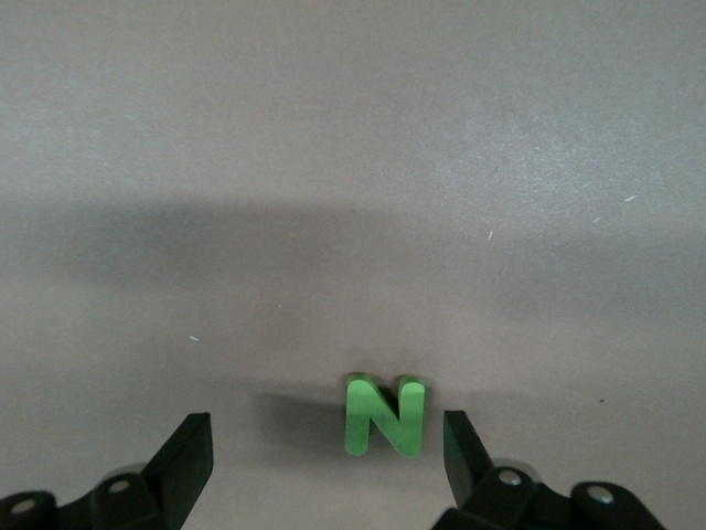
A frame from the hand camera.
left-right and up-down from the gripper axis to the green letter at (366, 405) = 1.5 centimeters right / 0.7 centimeters up
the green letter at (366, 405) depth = 16.3 centimeters
